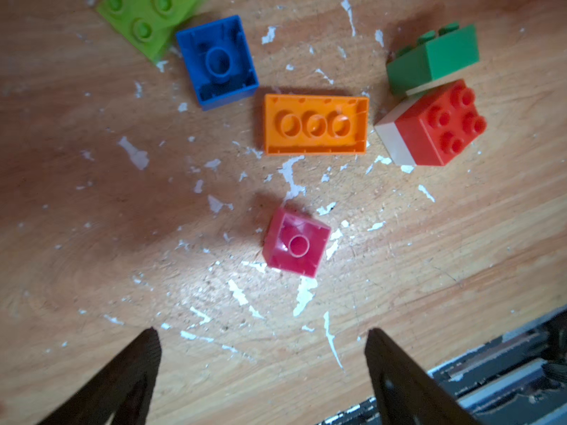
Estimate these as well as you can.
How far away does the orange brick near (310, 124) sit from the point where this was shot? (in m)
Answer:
0.145
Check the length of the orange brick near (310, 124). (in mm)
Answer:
64
